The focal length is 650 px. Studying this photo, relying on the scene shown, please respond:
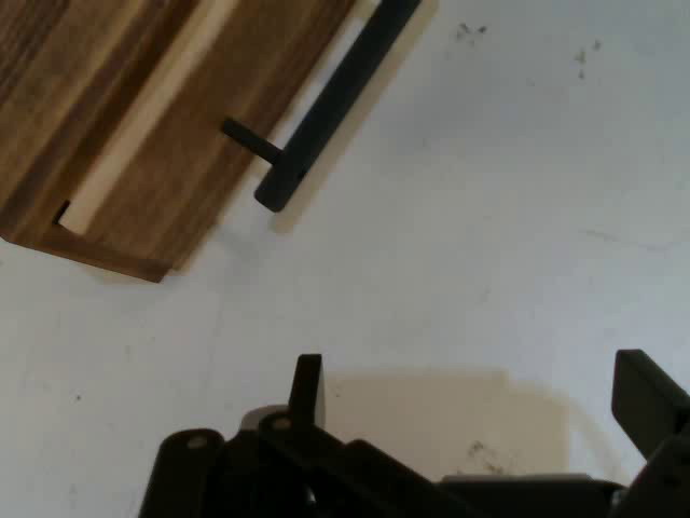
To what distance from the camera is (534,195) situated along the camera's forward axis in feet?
1.287

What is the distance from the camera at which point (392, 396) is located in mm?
391

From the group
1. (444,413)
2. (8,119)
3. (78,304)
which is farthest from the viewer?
(78,304)

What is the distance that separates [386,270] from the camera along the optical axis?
0.406 metres

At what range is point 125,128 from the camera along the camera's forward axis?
1.082ft

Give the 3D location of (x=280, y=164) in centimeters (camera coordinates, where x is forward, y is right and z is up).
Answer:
(36.0, -3.6, 5.2)

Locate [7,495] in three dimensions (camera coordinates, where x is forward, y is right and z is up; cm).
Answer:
(44.3, -22.8, -16.0)

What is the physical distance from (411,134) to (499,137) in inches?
2.17

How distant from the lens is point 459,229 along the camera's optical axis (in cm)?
40.0

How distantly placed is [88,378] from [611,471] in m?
0.330

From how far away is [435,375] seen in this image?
38.7 cm

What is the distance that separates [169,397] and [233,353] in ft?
0.169

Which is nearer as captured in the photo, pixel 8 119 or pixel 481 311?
pixel 8 119

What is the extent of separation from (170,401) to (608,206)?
29.6 centimetres

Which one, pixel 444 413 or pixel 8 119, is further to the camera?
pixel 444 413

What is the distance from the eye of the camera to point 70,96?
0.321 meters

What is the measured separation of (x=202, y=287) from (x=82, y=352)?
0.096 metres

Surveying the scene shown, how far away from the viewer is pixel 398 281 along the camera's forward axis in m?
0.403

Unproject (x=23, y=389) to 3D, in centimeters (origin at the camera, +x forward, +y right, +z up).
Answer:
(45.4, -22.2, -9.0)

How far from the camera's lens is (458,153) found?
16.07 inches

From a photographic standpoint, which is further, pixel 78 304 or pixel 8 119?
pixel 78 304

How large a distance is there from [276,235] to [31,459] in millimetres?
224

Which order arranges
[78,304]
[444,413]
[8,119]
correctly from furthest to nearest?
[78,304] → [444,413] → [8,119]
